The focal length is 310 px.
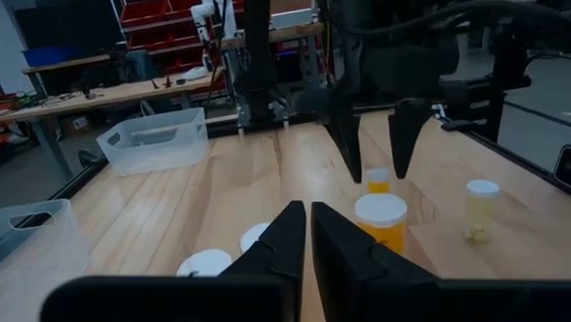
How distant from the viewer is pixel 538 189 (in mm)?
381

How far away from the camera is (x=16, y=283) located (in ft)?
1.177

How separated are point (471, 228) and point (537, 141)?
2307mm

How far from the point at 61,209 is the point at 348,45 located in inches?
14.58

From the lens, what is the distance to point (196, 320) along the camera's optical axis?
0.035 meters

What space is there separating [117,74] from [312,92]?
115.66 inches

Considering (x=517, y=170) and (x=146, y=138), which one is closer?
(x=517, y=170)

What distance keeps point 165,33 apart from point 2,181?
2.184m

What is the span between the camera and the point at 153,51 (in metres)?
3.184

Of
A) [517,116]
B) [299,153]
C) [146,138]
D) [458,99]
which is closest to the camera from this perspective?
[458,99]

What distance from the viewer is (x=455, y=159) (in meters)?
0.481

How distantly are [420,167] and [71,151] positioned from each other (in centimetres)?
361.9

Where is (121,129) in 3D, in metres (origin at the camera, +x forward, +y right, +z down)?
(0.693, -0.367, -0.071)

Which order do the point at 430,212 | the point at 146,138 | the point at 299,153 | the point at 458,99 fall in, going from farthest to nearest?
the point at 146,138 > the point at 299,153 > the point at 430,212 > the point at 458,99

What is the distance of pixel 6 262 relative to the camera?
0.401m

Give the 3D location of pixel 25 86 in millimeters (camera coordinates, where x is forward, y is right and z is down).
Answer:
(3908, -3293, -942)

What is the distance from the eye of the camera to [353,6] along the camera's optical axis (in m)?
0.296

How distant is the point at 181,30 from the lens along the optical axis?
338.5 cm

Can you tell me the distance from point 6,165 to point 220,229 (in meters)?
4.280

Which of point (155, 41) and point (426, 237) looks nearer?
point (426, 237)

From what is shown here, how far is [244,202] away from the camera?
0.458 meters

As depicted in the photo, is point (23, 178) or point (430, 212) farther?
point (23, 178)

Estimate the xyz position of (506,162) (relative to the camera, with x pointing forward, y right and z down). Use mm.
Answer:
(448, 318, 3)
